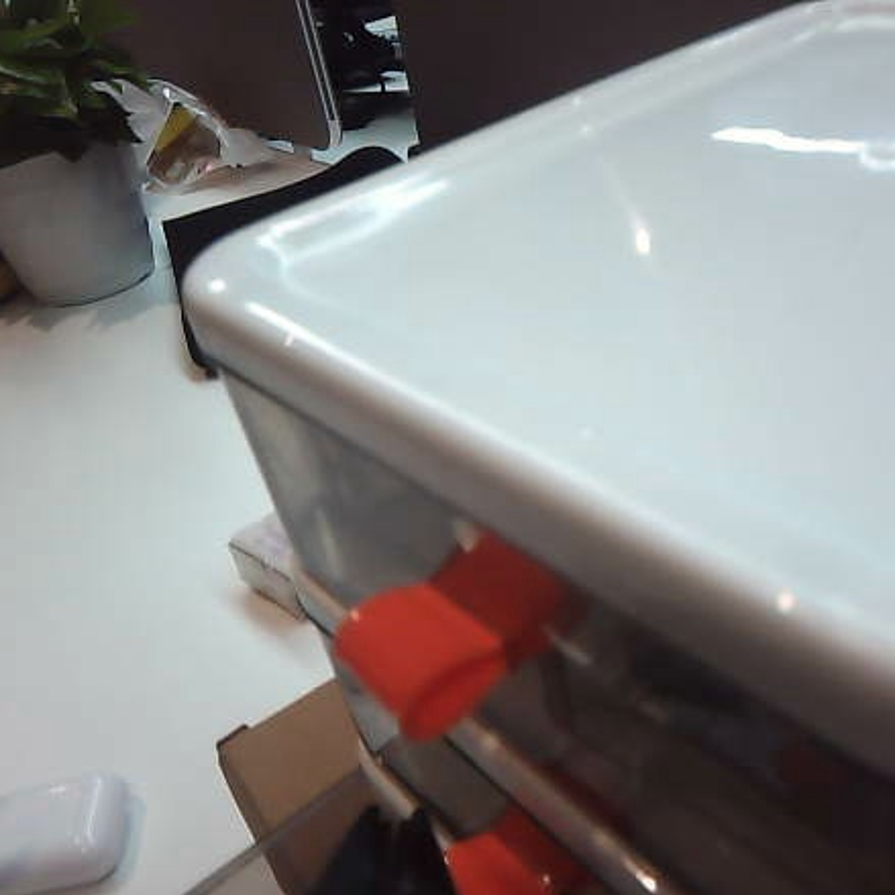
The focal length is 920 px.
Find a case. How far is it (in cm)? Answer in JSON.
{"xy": [51, 836], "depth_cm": 34.3}
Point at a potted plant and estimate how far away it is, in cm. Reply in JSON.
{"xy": [27, 123], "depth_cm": 74.3}
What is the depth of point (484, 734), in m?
0.124
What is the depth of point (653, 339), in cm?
9.7
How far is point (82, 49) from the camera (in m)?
0.748
